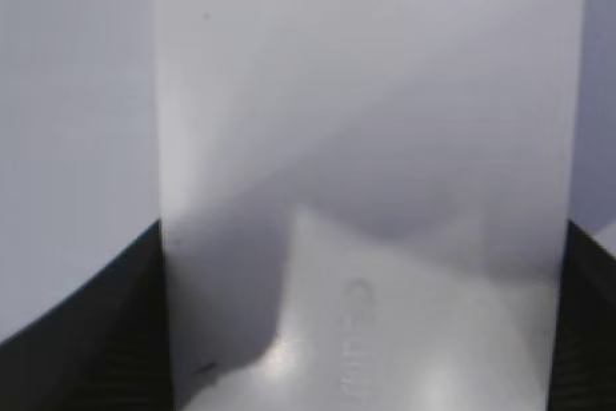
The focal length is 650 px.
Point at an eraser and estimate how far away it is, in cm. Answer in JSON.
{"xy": [362, 59], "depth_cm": 9.3}
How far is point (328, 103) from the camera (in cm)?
9.4
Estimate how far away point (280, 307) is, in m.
0.101
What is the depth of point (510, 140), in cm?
9.5
